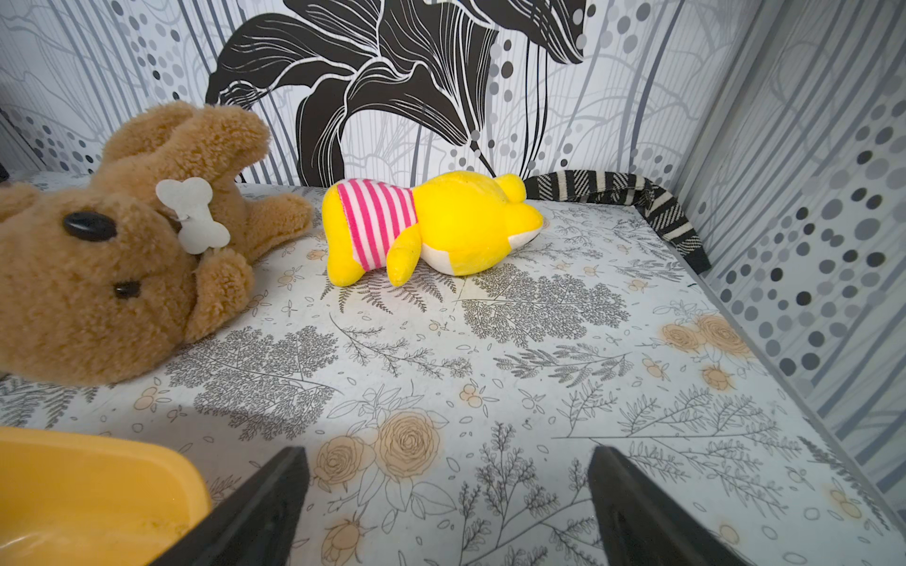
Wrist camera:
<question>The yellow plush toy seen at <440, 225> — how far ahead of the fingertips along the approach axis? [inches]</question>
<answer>8</answer>
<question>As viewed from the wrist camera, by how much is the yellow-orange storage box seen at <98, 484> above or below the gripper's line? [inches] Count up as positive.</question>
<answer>-2</answer>
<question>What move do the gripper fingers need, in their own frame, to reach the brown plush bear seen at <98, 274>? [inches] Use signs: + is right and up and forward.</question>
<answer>-8, +0, +4</answer>
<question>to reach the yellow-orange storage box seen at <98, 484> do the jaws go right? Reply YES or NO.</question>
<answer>NO.</answer>
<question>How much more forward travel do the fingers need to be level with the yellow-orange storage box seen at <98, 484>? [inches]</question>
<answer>1</answer>
